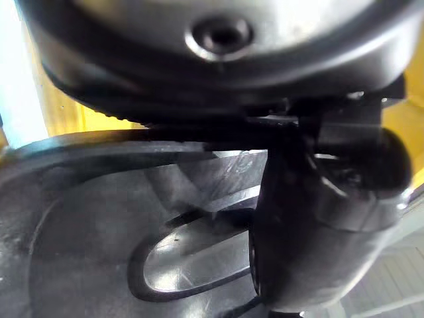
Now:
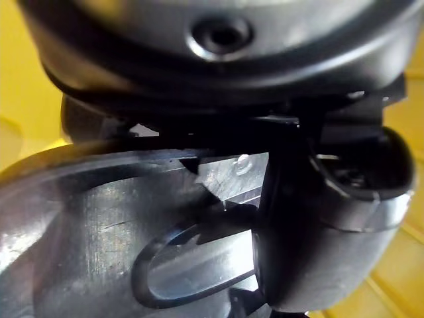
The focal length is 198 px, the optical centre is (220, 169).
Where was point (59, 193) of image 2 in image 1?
moved
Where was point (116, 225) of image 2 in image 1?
moved
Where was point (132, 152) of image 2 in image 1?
moved
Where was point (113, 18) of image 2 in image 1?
on the gripper
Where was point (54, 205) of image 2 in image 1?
moved
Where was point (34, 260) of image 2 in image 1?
moved
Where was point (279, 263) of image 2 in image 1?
on the gripper
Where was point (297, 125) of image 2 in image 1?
on the gripper
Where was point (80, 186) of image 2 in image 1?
on the gripper
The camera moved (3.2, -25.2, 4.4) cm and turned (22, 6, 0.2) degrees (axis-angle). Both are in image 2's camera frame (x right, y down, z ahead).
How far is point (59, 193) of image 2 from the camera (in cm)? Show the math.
In image 1: it moved, so can't triangulate
Depth ≈ 6.6 cm
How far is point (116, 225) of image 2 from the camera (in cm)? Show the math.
In image 1: it moved, so can't triangulate
Depth ≈ 8.2 cm
